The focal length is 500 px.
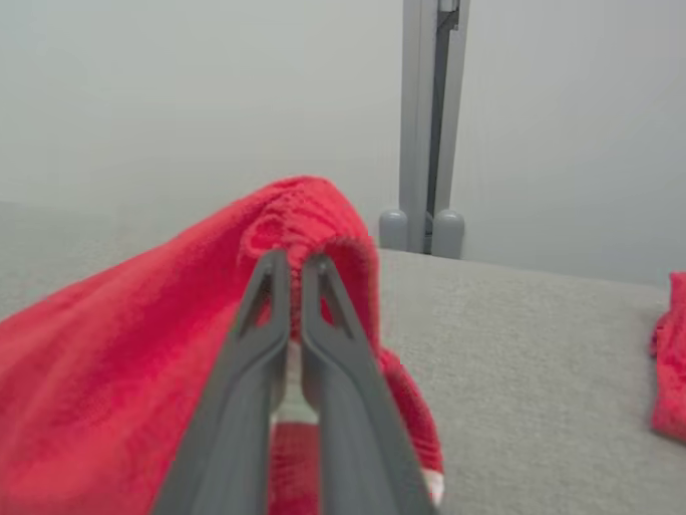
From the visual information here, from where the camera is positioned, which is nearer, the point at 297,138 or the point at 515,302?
the point at 515,302

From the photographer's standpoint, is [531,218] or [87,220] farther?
[531,218]

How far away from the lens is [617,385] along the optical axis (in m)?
0.264

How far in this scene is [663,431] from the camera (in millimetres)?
236

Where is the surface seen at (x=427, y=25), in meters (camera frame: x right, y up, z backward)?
(0.091, 0.251, -0.527)

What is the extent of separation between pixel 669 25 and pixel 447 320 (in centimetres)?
39.5

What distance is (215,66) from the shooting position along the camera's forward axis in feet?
2.035

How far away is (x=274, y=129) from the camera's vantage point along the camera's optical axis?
25.38 inches

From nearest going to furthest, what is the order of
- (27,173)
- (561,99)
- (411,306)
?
(411,306) < (561,99) < (27,173)

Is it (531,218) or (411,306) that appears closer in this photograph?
(411,306)

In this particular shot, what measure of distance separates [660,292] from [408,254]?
175 mm

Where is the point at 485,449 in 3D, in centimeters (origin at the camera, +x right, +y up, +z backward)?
(6.4, -8.7, -23.1)

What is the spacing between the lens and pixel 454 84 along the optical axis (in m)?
0.560

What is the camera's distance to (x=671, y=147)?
534 mm

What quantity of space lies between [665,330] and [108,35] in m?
0.710

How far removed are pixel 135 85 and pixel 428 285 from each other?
1.824ft

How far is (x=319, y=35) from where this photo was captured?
1.840 feet

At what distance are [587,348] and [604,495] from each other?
9.3cm

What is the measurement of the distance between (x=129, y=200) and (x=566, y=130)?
2.176 ft

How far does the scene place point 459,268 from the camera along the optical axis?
0.384 m

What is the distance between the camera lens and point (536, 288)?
1.133 ft

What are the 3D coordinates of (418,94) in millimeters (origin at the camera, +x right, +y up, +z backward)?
(87, 190, -571)

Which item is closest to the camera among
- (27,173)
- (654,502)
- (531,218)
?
(654,502)
